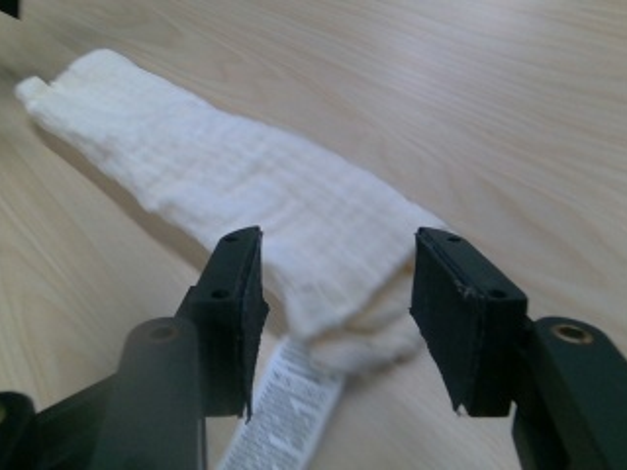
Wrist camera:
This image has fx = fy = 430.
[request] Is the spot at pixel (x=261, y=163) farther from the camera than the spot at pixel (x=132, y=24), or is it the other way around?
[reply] the spot at pixel (x=132, y=24)
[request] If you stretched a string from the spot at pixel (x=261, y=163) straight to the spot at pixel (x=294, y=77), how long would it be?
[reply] approx. 8.3 cm
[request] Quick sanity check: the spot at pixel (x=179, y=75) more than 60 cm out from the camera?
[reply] no
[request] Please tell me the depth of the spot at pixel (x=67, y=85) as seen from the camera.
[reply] approx. 28.2 cm
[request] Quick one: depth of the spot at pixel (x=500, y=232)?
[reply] approx. 18.4 cm
